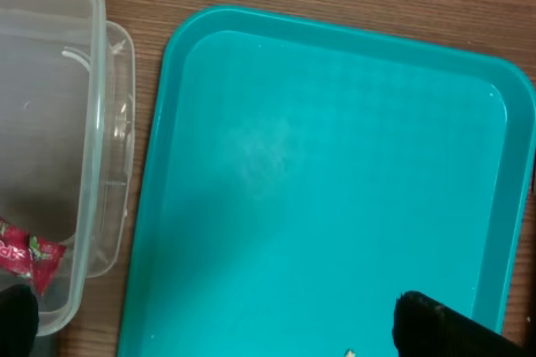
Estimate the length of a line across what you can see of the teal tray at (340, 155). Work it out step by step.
Real size: about 30.2 cm
Edge pixels: (143, 187), (515, 249)
Size in pixels = sqrt((515 - 143)^2 + (249 - 187)^2) = 377 px
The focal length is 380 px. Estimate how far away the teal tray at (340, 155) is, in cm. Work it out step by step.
Distance = focal length * real size / size in pixels = 380 * 30.2 / 377 = 30.4 cm
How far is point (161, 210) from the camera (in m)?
0.290
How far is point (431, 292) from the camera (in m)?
0.312
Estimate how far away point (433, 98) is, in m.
0.308
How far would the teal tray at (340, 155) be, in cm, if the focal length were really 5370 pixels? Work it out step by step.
Distance = focal length * real size / size in pixels = 5370 * 30.2 / 377 = 430.2 cm
